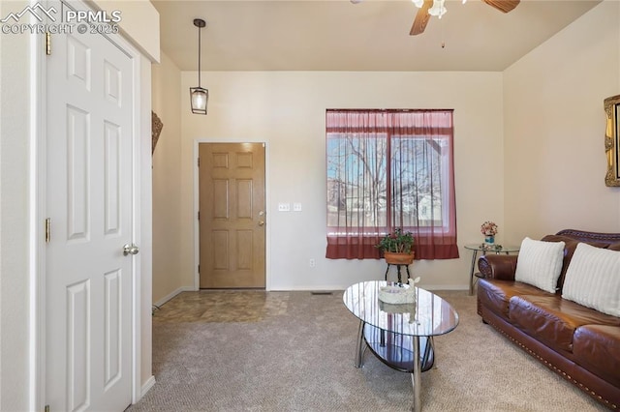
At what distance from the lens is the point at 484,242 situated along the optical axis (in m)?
3.68

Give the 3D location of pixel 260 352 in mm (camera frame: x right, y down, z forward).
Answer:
(-403, 1187, 2160)

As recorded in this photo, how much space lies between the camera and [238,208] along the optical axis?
3795mm

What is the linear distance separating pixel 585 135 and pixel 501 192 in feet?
4.22

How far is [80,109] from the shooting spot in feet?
4.10

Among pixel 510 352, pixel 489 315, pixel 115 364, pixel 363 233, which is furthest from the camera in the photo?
pixel 363 233

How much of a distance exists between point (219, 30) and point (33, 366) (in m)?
3.06

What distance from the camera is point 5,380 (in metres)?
0.93

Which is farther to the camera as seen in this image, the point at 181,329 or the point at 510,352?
the point at 181,329

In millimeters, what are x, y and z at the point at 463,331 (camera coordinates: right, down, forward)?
(1433, 1171, 2494)

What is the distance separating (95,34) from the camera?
1.33 meters

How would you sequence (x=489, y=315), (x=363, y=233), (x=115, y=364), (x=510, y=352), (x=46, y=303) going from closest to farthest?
(x=46, y=303)
(x=115, y=364)
(x=510, y=352)
(x=489, y=315)
(x=363, y=233)

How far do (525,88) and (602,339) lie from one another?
10.3 ft

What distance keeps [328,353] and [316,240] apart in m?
1.81

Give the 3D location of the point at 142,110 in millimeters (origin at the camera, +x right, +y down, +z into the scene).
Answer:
(-1051, -600, 1681)

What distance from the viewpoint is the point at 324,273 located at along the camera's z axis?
379cm

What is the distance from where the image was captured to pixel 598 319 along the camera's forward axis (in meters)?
1.71

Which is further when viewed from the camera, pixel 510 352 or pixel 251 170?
pixel 251 170

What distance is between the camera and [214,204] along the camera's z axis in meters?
3.80

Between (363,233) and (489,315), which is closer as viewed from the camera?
(489,315)

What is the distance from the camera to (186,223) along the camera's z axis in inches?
149

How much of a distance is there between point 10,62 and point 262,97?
9.96 ft

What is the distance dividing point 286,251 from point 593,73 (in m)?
3.80
